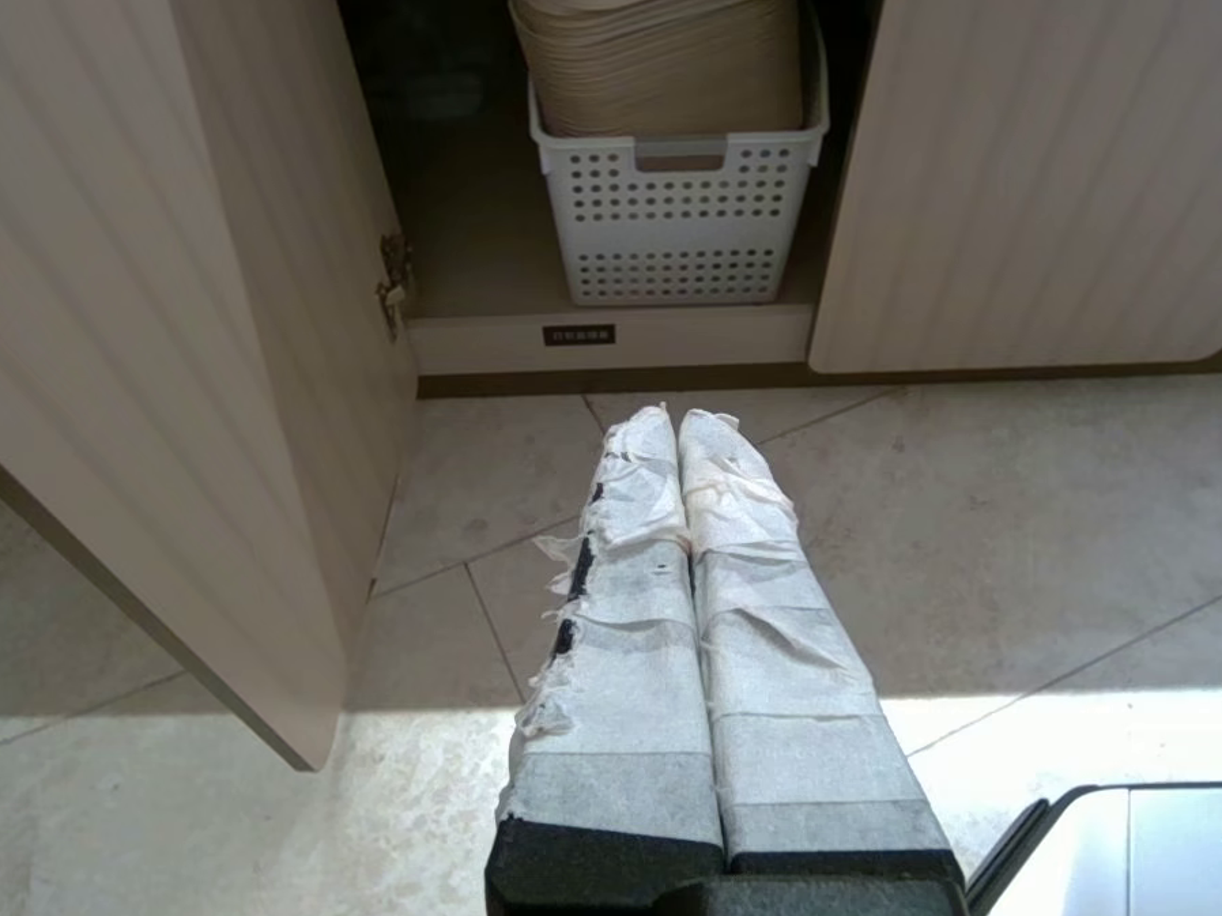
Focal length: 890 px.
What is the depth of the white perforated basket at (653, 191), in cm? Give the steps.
Real size ≈ 23.8 cm
Endpoints: (554, 211), (818, 158)
Apparent size = sqrt((818 - 554)^2 + (211 - 158)^2) = 269 px
Distance from the camera = focal length * real size / apparent size = 890 * 23.8 / 269 = 78.7 cm
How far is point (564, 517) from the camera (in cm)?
86.7
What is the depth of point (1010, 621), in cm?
77.9
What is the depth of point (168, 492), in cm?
46.5
